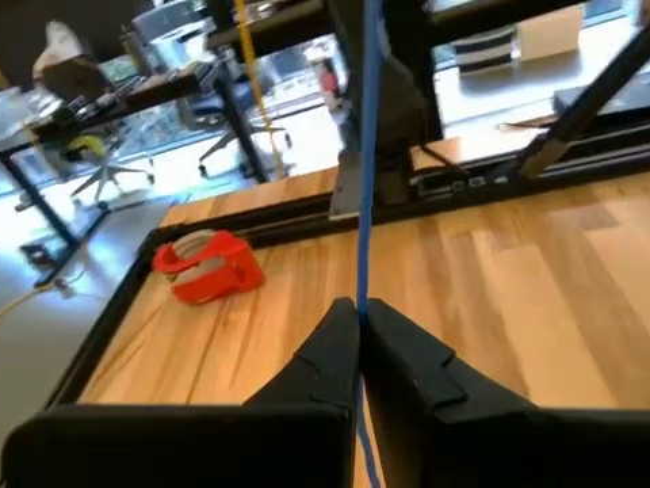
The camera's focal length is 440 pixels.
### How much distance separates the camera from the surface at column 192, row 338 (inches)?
19.1 in

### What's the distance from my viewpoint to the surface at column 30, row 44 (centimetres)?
296.5 cm

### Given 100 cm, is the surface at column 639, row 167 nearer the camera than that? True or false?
true

